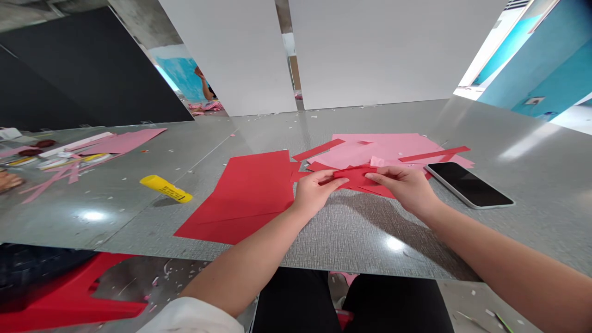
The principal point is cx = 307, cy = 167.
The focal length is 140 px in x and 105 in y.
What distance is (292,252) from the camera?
0.801 feet

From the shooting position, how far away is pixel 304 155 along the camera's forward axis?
48.1 cm

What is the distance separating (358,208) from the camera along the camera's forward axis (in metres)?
0.30

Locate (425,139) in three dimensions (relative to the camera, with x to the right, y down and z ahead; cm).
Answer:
(39.2, -12.4, 48.2)

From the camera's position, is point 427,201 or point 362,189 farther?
point 362,189

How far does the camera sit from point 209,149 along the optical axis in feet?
1.96

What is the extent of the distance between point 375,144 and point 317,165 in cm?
22.0

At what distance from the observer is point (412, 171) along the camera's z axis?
219mm

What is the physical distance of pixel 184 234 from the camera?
29.2 centimetres

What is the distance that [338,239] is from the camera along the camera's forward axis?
9.96 inches

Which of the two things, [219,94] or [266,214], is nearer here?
[266,214]

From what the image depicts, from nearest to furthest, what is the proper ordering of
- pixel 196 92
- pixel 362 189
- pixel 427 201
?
pixel 427 201
pixel 362 189
pixel 196 92

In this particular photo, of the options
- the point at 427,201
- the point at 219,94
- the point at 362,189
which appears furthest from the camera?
the point at 219,94

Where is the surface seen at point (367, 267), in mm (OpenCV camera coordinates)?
(90, 199, 217)

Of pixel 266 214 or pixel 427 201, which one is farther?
pixel 266 214

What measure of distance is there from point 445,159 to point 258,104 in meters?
0.92

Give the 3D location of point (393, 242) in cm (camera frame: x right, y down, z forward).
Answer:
(14.3, 16.5, 24.2)

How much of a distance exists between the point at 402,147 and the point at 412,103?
1.879 feet

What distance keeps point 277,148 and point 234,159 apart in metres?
0.16

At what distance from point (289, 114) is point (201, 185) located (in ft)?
2.21

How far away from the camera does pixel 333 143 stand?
521mm

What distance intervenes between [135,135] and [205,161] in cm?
71.0

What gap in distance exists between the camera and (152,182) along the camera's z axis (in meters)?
0.30
